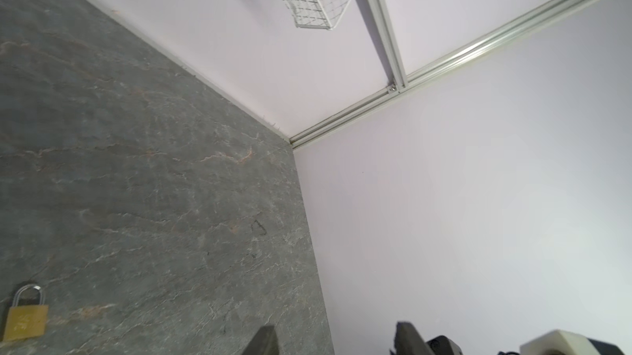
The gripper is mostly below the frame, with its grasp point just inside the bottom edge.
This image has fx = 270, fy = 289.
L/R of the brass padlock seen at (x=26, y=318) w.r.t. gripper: left
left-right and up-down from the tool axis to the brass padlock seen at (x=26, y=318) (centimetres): left 25.9 / down 10.5
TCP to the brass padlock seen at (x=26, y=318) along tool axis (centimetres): 9.8
